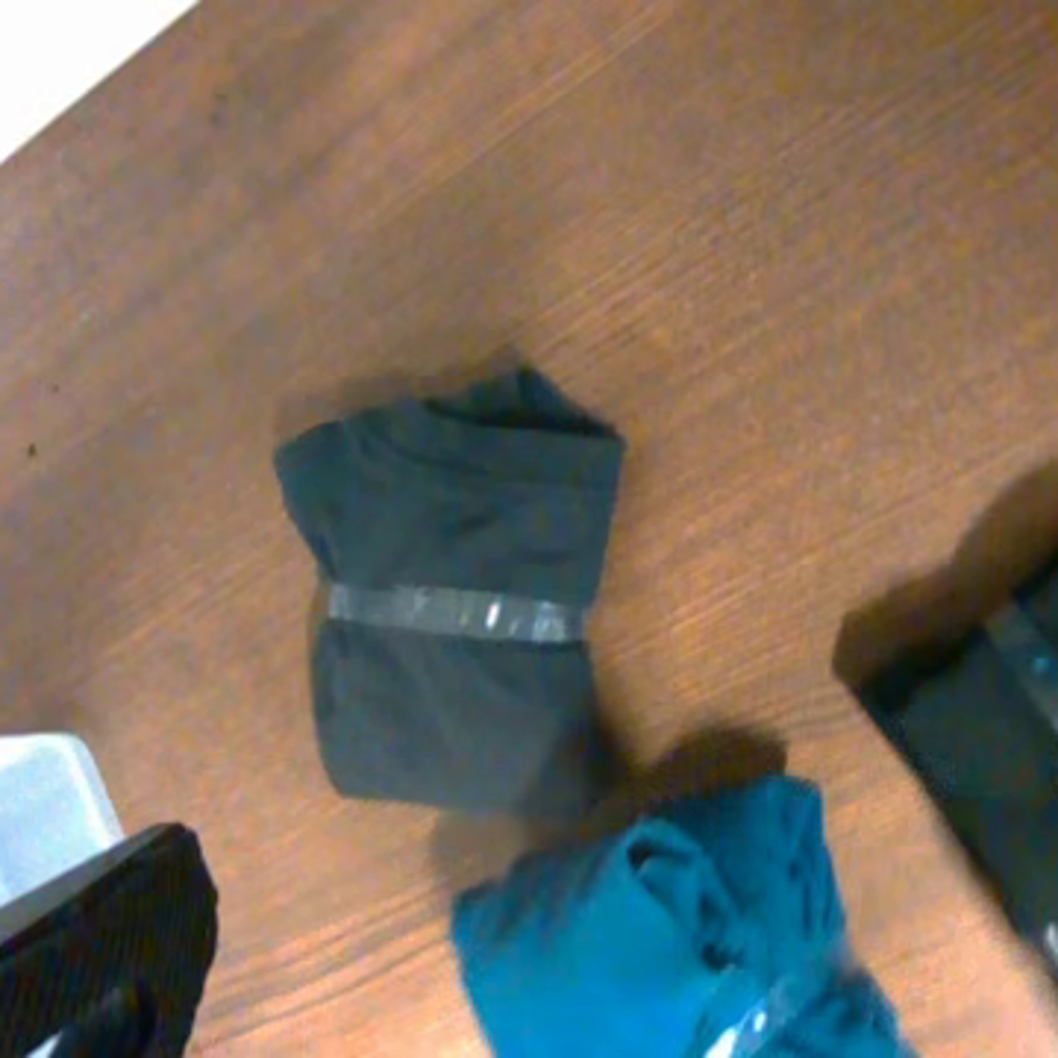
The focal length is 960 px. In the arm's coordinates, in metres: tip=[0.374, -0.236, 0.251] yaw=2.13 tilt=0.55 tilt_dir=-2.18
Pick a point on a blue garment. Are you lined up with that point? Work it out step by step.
Blue garment: at (630, 944)
Where the gripper would land: (836, 674)
Error right in the image ≈ -0.057 m
Error up in the image ≈ -0.076 m
Image right, in the arm's axes = (cos(yaw), sin(yaw)) = (cos(2.13), sin(2.13)) = (-0.531, 0.848)
Image up, in the arm's axes = (-sin(yaw), cos(yaw)) = (-0.848, -0.531)
Move = error right × image right + error up × image up = -0.057 × (-0.531, 0.848) + (-0.076) × (-0.848, -0.531) = (0.095, -0.008) m
Goal = tip + move = (0.374, -0.236) + (0.095, -0.008) = (0.469, -0.244) m
Distance to move = √(0.095² + (-0.008)²) = 0.095 m
Lined up (within 0.02 m)? 0.095 ≥ 0.02, so no
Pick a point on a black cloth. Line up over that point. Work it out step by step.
Black cloth: at (448, 495)
Where the gripper would land: (836, 674)
Error right in the image ≈ -0.138 m
Error up in the image ≈ 0.065 m
Image right, in the arm's axes = (cos(yaw), sin(yaw)) = (cos(2.13), sin(2.13)) = (-0.531, 0.848)
Image up, in the arm's axes = (-sin(yaw), cos(yaw)) = (-0.848, -0.531)
Move = error right × image right + error up × image up = -0.138 × (-0.531, 0.848) + 0.065 × (-0.848, -0.531) = (0.018, -0.152) m
Goal = tip + move = (0.374, -0.236) + (0.018, -0.152) = (0.392, -0.388) m
Distance to move = √(0.018² + (-0.152)²) = 0.153 m
Lined up already (within 0.02 m)? 0.153 ≥ 0.02, so no
